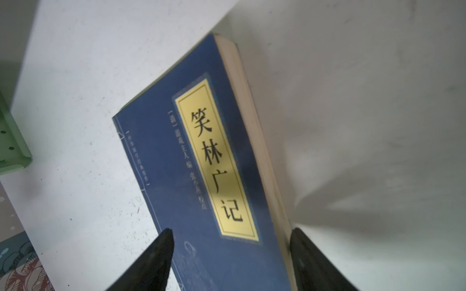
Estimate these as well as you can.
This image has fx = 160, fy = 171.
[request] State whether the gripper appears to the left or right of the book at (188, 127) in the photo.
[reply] Right.
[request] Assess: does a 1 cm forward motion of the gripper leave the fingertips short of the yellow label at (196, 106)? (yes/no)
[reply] Yes.
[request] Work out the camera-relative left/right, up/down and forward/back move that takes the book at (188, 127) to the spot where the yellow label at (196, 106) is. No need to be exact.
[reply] 1 cm to the right; 1 cm up; 1 cm back.
